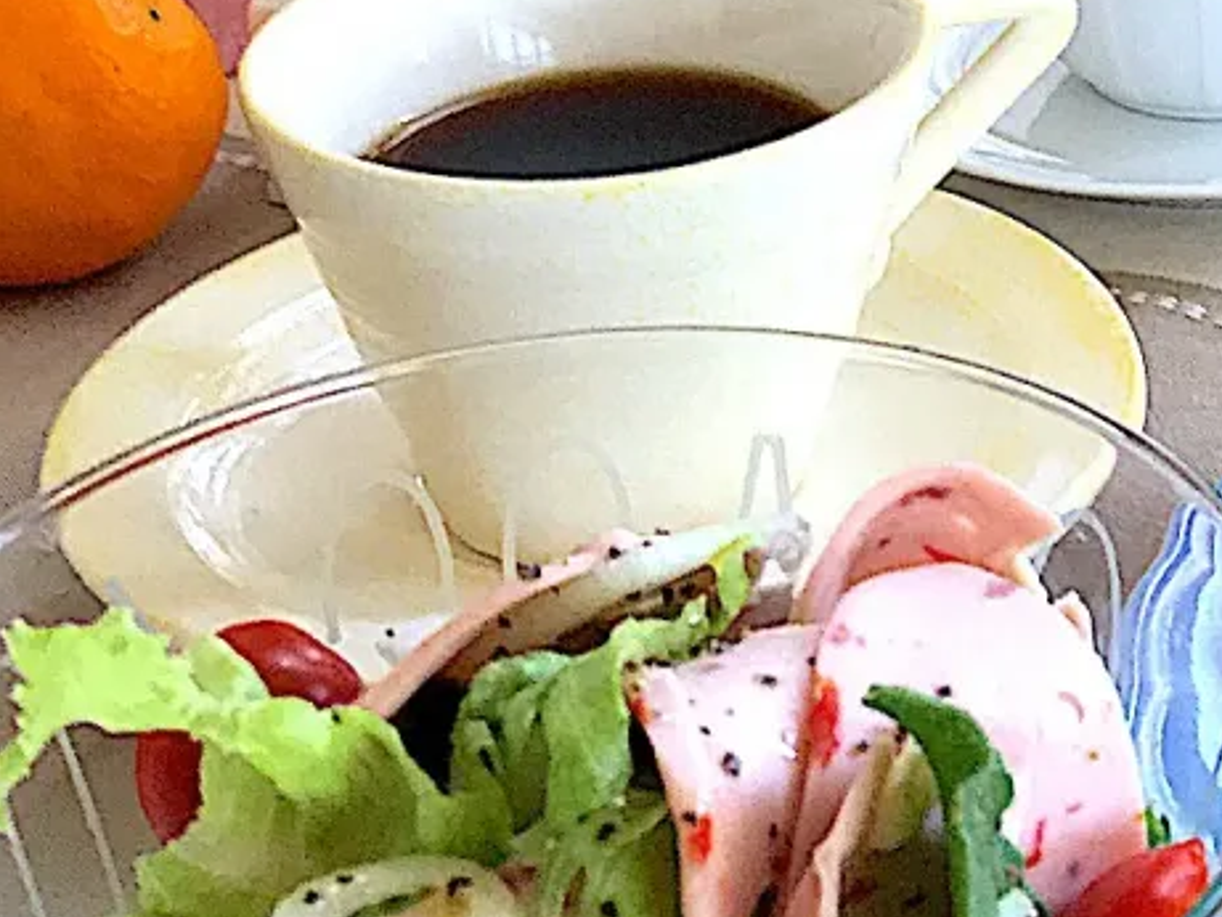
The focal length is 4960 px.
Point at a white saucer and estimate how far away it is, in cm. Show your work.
Position in the image: (380, 510)
Edge pixels: (43, 481), (1133, 348)
Apparent size = sqrt((1133 - 43)**2 + (481 - 348)**2) = 1098 px
True size ~ 14.5 cm
Depth = focal length * true size / apparent size = 4960 * 14.5 / 1098 = 65.5 cm
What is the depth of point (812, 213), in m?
0.688
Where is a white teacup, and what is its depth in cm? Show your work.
Position in the image: (624, 226)
Edge pixels: (340, 306), (1072, 22)
Apparent size = sqrt((1072 - 340)**2 + (306 - 22)**2) = 785 px
True size ~ 10.9 cm
Depth = focal length * true size / apparent size = 4960 * 10.9 / 785 = 68.9 cm
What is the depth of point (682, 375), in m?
0.635
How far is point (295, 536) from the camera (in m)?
0.650
